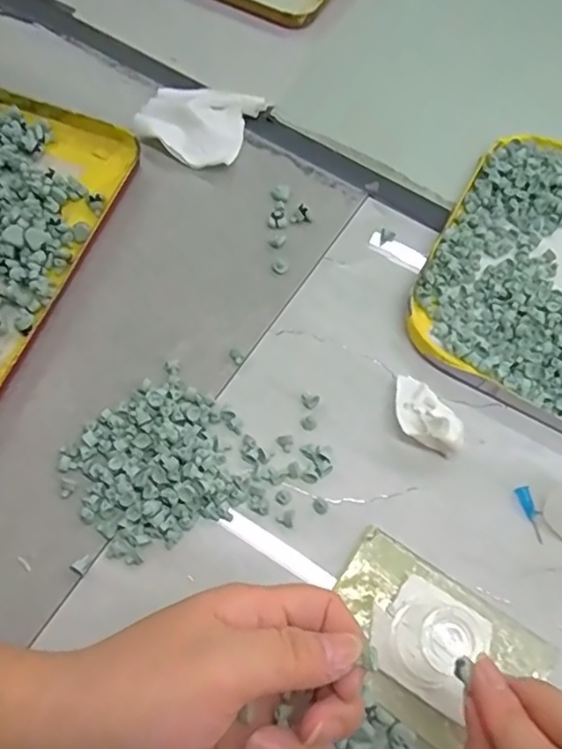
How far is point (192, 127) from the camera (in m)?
0.41
